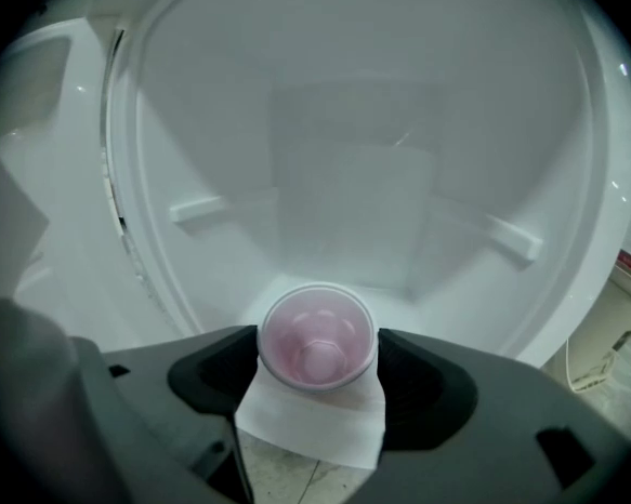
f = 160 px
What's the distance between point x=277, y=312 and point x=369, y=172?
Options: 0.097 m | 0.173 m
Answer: 0.173 m
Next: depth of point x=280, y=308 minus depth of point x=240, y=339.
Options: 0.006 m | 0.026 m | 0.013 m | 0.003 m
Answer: 0.026 m
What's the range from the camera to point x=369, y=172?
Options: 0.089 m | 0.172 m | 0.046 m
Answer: 0.172 m
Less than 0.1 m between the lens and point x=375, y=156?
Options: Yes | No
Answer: No
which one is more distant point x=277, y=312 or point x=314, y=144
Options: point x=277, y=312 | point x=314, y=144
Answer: point x=314, y=144
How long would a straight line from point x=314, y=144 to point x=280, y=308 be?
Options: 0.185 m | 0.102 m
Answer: 0.185 m
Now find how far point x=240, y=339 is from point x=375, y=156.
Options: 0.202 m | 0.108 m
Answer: 0.202 m
